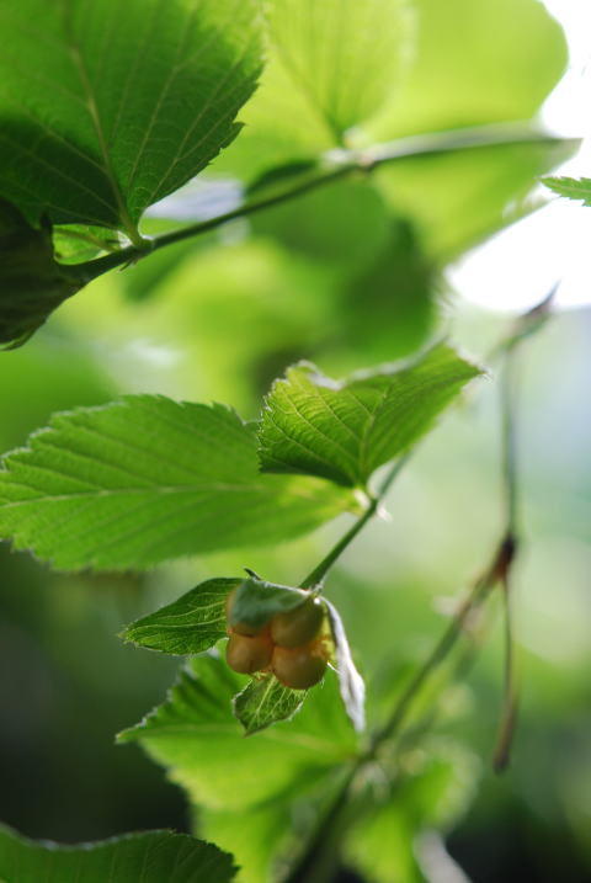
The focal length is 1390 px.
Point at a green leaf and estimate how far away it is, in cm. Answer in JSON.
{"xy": [245, 766], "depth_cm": 21.5}
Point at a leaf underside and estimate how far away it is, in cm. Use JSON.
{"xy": [355, 416], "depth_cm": 16.1}
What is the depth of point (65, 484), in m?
0.178
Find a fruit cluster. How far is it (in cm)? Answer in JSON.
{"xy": [281, 645], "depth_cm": 15.0}
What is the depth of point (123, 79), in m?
0.149
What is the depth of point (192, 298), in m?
0.317
